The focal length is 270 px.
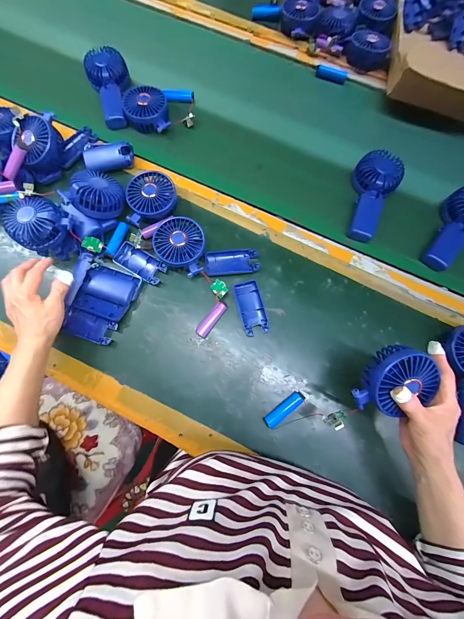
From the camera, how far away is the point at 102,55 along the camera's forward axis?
57.0 centimetres

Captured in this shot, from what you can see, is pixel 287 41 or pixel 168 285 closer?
pixel 168 285

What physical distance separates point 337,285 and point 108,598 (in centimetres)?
46.2

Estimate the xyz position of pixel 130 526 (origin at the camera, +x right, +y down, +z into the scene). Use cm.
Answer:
(-8.6, 18.4, 22.6)

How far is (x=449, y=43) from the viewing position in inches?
26.35

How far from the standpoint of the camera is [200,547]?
204 mm

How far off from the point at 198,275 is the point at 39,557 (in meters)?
0.387

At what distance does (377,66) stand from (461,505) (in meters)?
0.886

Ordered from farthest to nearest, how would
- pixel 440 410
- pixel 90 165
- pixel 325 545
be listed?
pixel 90 165
pixel 440 410
pixel 325 545

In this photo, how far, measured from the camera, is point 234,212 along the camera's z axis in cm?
51.4

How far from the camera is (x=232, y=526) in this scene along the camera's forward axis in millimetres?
228

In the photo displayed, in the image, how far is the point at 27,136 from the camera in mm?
480

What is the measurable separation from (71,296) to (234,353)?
28.3 cm

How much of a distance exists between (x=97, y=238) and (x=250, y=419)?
40.8cm

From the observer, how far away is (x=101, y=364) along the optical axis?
443 millimetres

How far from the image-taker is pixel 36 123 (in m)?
0.483

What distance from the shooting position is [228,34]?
0.697 metres

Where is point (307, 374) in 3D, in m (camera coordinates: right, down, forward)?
(0.126, 0.109, 0.447)

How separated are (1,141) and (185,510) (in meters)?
0.684

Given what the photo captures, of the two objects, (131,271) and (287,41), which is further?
(287,41)

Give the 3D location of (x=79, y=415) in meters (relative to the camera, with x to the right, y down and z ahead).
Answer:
(-0.365, 0.254, 0.638)

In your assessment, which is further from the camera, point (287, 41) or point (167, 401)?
point (287, 41)

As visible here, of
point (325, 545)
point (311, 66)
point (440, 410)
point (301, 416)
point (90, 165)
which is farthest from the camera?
point (311, 66)
